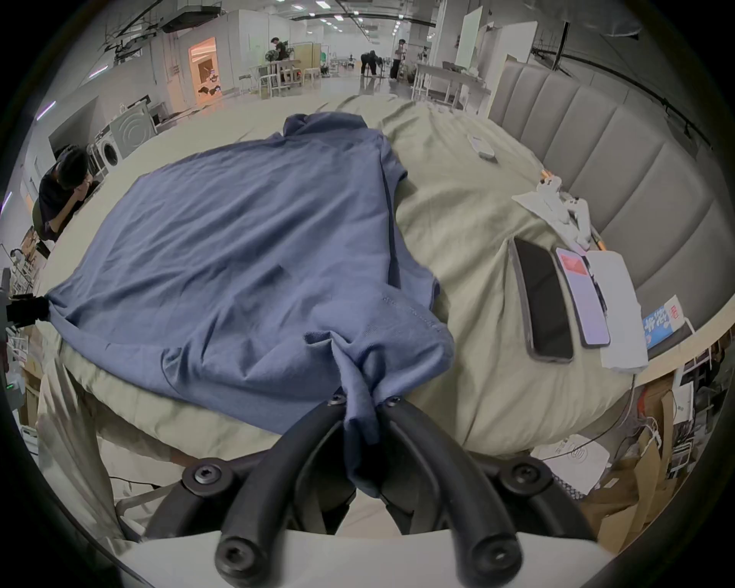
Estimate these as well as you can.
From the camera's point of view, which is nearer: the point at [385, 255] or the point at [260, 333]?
The closer one is the point at [260, 333].
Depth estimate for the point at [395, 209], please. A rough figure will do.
Estimated at 253 millimetres.
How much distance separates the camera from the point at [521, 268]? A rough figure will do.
Close to 219 millimetres.
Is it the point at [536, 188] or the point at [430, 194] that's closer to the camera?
The point at [430, 194] sits closer.
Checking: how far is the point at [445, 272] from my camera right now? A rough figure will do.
The point at [445, 272] sits about 211 millimetres away.
